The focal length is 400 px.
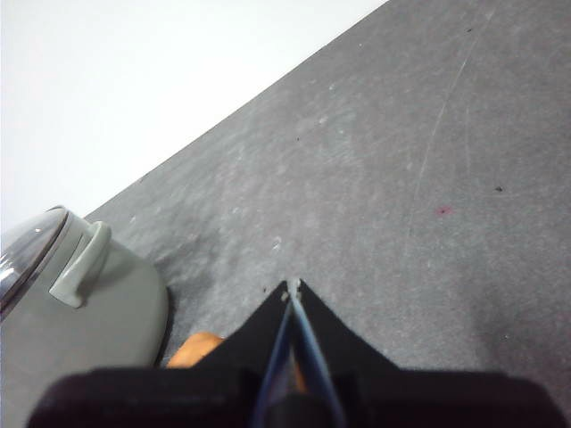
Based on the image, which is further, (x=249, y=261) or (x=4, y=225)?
(x=4, y=225)

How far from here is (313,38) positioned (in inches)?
28.09

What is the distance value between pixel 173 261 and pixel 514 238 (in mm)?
385

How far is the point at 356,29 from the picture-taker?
666 mm

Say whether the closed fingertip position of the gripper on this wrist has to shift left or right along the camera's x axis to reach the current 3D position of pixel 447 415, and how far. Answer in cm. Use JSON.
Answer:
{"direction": "right", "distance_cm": 2.0}

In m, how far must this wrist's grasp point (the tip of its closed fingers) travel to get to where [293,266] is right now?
0.208

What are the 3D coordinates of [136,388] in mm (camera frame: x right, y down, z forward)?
(-20, 23, 53)

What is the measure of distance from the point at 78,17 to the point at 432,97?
2.115 ft

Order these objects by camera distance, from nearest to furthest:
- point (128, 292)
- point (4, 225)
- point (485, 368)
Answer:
1. point (485, 368)
2. point (128, 292)
3. point (4, 225)

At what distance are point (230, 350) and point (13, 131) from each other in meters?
0.975

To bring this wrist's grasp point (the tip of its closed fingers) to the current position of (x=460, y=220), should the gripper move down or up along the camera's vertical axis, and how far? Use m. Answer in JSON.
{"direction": "up", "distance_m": 0.021}

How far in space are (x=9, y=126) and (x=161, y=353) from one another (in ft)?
2.393

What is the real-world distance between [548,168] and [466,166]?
0.055 meters

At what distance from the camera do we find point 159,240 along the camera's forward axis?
1.880ft

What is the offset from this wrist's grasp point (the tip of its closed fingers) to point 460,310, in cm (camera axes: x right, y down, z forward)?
(9.2, 2.8, 8.8)

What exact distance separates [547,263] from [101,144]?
0.869 m

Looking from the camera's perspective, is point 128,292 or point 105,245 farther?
point 128,292

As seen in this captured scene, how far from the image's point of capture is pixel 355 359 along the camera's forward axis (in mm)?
81

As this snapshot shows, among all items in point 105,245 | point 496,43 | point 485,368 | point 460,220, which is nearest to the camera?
point 485,368

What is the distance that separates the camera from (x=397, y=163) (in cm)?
34.7

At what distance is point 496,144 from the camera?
289 mm

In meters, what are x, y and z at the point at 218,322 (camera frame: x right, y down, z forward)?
(-0.066, 0.097, 0.355)

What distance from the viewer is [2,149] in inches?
34.42

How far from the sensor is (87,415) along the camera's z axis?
52 millimetres

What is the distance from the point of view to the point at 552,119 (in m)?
0.272

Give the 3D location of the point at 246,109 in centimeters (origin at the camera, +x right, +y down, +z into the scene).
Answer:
(-8.6, -19.4, 75.3)

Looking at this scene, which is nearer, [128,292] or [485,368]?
[485,368]
